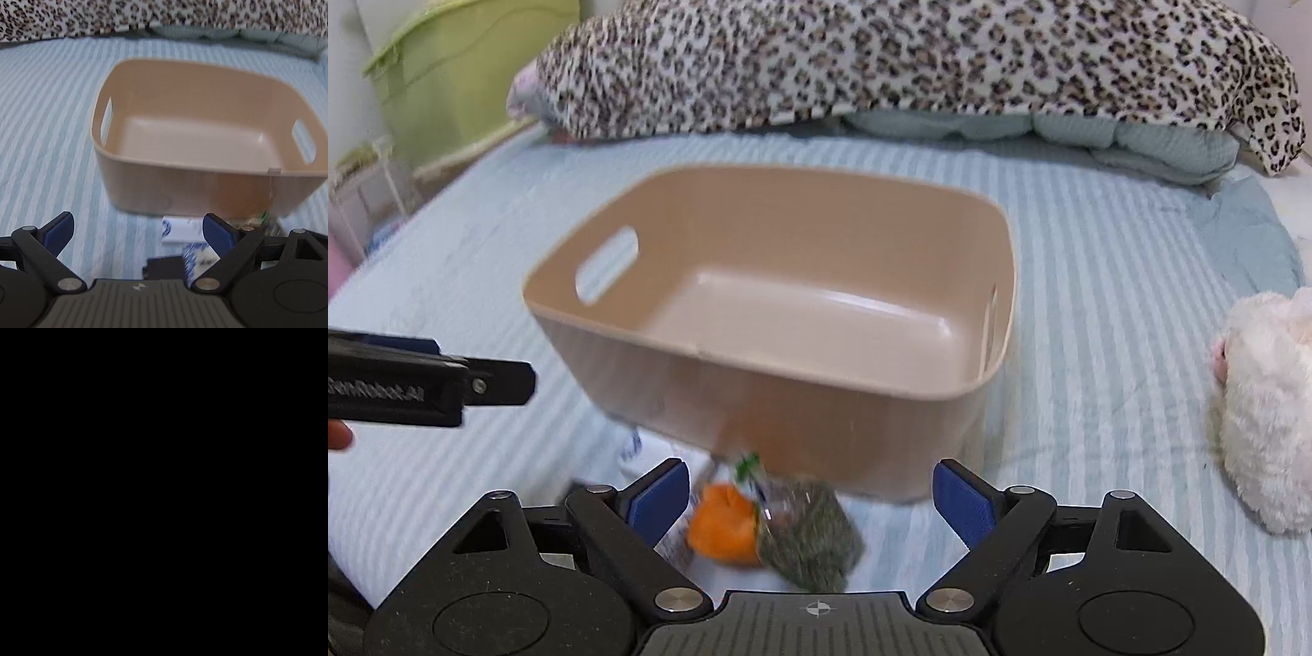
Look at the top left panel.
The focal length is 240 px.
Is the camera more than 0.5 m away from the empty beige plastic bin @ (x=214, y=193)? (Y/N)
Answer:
N
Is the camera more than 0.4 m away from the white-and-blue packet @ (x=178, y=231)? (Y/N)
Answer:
N
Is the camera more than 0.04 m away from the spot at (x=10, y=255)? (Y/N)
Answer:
Y
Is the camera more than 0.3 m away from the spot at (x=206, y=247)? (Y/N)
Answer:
N
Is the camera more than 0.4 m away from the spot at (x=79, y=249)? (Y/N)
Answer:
N
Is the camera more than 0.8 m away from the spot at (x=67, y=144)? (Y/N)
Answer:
N
